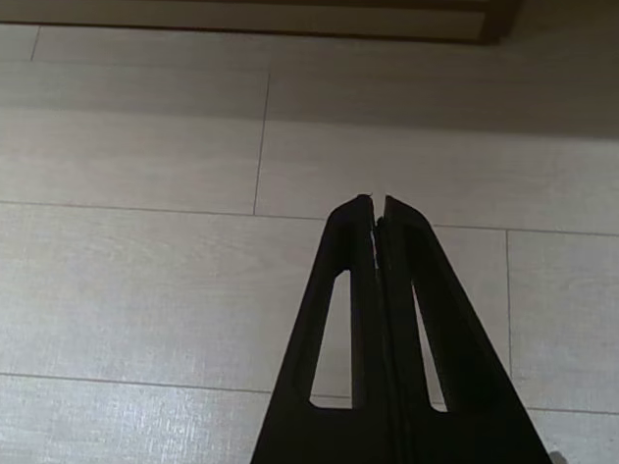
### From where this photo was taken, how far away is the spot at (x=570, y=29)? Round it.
0.80 meters

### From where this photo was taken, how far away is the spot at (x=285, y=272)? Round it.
0.71 meters

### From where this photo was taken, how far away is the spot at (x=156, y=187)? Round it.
0.75 meters

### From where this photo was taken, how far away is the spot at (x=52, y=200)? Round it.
0.75 meters

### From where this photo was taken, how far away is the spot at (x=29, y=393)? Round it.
0.67 meters

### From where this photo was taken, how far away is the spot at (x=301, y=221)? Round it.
0.73 meters

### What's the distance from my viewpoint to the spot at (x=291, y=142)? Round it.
0.76 meters

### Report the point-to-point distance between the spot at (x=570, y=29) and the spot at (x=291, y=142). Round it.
0.39 meters

